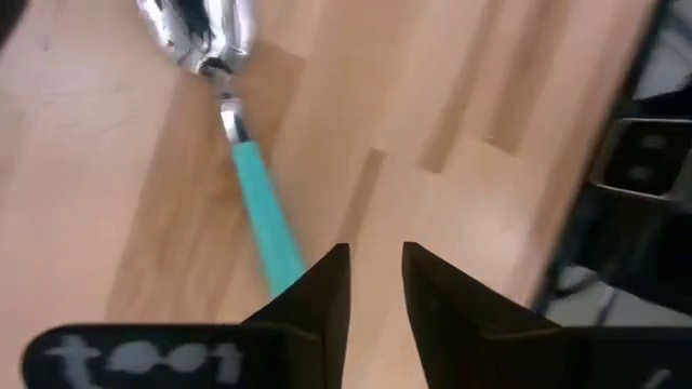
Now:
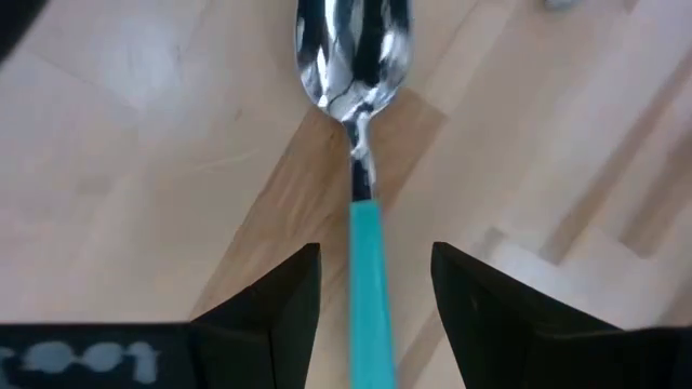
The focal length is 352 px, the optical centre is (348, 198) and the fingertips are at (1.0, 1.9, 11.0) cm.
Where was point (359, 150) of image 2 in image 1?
[229, 102]
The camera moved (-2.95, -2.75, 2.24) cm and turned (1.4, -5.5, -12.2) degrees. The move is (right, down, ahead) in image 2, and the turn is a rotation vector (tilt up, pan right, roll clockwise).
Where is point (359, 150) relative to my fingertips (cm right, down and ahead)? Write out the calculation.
Match in image 1: (229, 102)
Lens distortion: small
With the camera's turn undone = (229, 102) rotated by (-1.4, 5.5, 12.2) degrees = (287, 95)
Disparity in x = 287 − 359 = -72 px
Pixels from centre = 287 − 348 = -61 px
Depth = (focal length × move right − pixels from centre × move ahead) / disparity = (352 × (-2.95) − (-61) × 2.24) / (-72) = (-1038.4 − (-136.64)) / (-72) = -901.76 / (-72) = 12.5 cm
Right of the camera = (x − centre x) × depth / focal length = (359 − 348) × 12.5 / 352 = 0.4 cm
Down from the camera = (y − centre y) × depth / focal length = (150 − 198) × 12.5 / 352 = -1.7 cm
Offset = (right, down, depth) − fingertips = (0.4, -1.7, 12.5) − (1.0, 1.9, 11.0) = (-0.6, -3.6, 1.5) cm
Between the fingers? no
